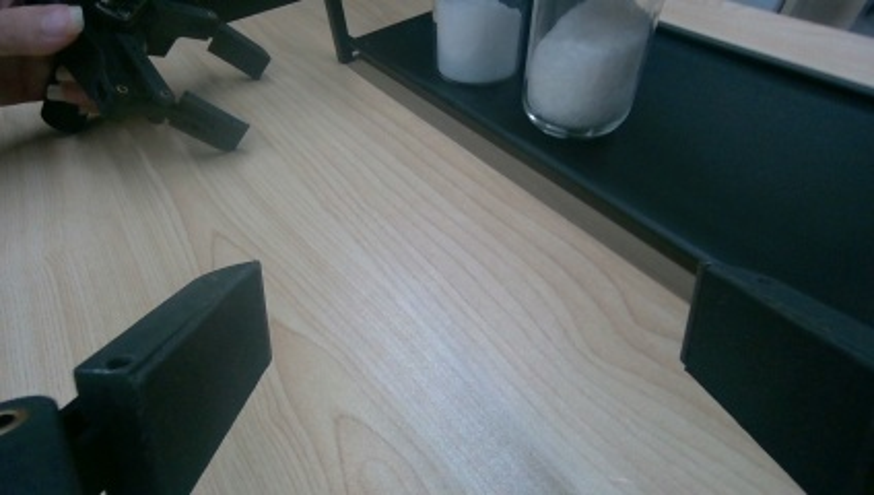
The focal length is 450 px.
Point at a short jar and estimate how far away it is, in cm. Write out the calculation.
Pixel: (475, 36)
Edges: (435, 42), (520, 42)
Size in the image = 520 - 435 = 85 px
Real size ≈ 5.3 cm
Depth = focal length * real size / size in the image = 450 * 5.3 / 85 = 28.1 cm
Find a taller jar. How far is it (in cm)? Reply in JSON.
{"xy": [588, 62], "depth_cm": 21.8}
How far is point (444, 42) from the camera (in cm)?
27.7
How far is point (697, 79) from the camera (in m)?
0.29
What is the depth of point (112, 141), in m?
0.29
